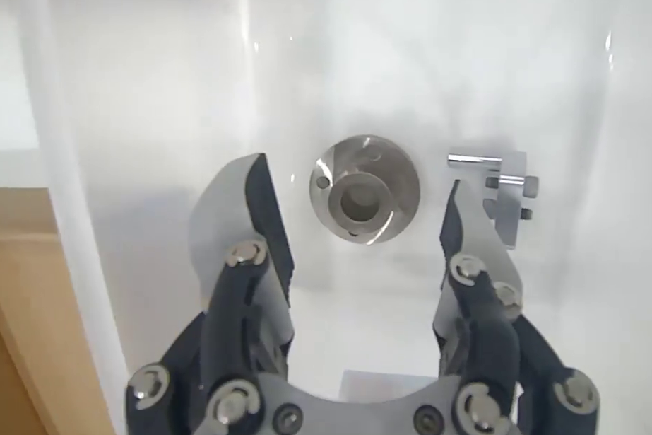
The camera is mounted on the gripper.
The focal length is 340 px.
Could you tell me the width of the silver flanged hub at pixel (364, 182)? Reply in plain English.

The silver flanged hub at pixel (364, 182) is roughly 5.3cm across.

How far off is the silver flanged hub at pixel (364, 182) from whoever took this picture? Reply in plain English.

The silver flanged hub at pixel (364, 182) has a depth from the camera of 15.6cm.

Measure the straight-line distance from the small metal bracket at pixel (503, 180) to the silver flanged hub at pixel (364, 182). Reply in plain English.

The 3D distance between the small metal bracket at pixel (503, 180) and the silver flanged hub at pixel (364, 182) comes to 6.1cm.

